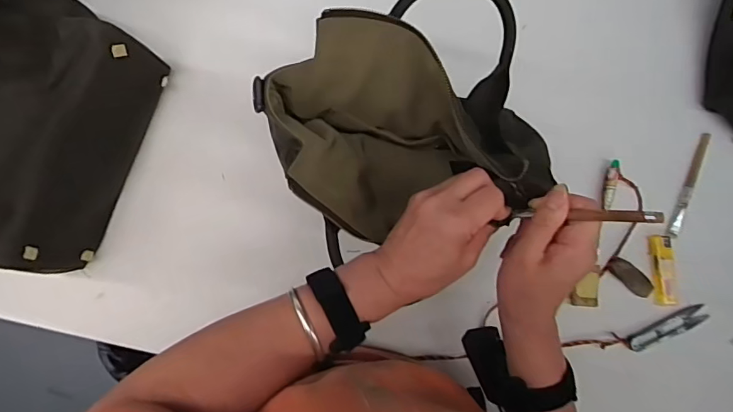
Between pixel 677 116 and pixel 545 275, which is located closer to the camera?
pixel 545 275

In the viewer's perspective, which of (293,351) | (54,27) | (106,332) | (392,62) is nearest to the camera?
(293,351)

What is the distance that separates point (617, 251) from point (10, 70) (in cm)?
64.7

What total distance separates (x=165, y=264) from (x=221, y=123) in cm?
16.9

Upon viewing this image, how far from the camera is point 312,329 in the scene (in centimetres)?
35.6

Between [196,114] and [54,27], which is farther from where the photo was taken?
[196,114]

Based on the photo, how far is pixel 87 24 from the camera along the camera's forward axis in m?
0.43

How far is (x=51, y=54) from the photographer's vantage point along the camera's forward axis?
17.37 inches

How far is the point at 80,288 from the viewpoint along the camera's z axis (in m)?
0.52

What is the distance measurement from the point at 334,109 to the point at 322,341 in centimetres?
20.6

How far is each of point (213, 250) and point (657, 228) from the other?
50.9 cm

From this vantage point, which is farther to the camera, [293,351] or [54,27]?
[54,27]

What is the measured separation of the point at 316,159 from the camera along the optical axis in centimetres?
38.5

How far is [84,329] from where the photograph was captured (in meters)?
0.53

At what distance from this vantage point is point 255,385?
0.34 metres

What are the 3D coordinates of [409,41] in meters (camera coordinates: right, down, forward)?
(0.034, -0.131, 0.386)

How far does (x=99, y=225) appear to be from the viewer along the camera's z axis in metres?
0.51

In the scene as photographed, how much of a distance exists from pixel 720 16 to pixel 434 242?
1.546 feet

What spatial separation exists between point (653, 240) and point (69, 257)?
0.63 meters

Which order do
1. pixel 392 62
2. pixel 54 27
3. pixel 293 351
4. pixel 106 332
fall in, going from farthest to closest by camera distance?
pixel 106 332, pixel 54 27, pixel 392 62, pixel 293 351

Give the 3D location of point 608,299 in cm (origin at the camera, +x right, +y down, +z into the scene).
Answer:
(27.5, 10.6, 55.1)

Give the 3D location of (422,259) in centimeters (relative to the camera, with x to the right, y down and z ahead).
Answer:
(4.2, 4.1, 36.6)

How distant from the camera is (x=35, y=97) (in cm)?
43.2
